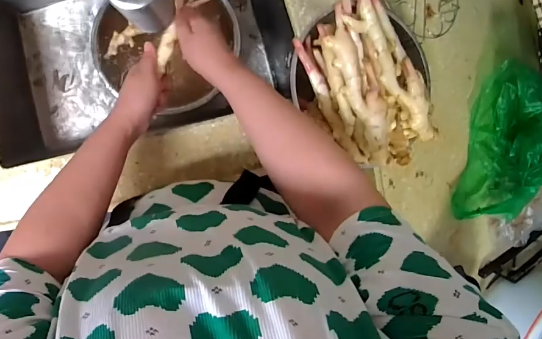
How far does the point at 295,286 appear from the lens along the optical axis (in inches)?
10.29

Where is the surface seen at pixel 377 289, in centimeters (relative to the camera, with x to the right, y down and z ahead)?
(8.6, 9.2, 27.4)

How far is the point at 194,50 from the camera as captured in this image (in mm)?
482

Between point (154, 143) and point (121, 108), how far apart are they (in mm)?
134

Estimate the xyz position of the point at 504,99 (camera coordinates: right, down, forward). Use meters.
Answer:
(0.535, -0.121, 0.715)

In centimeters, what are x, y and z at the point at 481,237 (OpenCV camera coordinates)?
(49.7, 16.8, 76.3)

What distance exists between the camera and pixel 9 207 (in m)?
0.537

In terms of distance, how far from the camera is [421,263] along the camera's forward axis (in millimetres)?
290

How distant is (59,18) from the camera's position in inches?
34.00

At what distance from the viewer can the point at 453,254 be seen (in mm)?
761

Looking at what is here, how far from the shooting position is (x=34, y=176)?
0.543 meters

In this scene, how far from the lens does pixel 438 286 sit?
256mm

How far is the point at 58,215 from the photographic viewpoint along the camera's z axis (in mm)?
347
